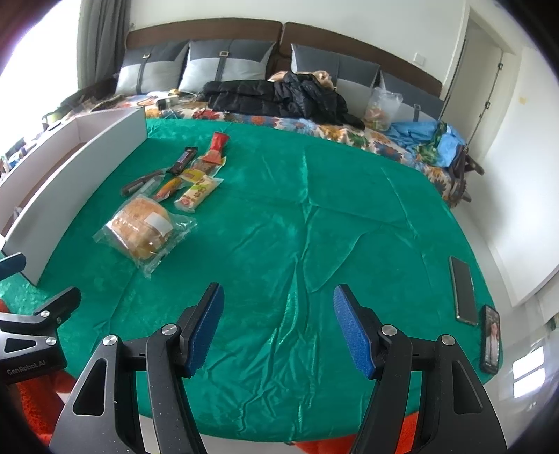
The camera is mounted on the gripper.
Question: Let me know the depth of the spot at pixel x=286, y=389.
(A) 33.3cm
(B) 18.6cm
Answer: (B) 18.6cm

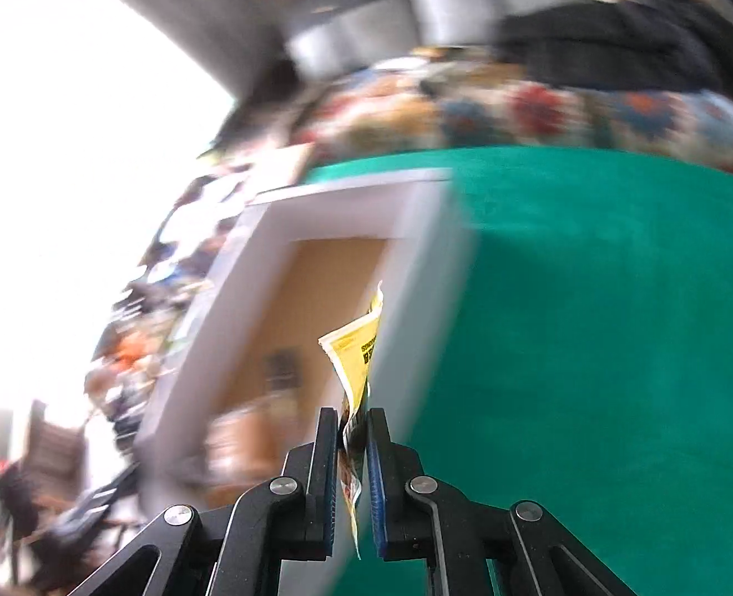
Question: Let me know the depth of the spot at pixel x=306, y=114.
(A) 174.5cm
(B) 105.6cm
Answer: (B) 105.6cm

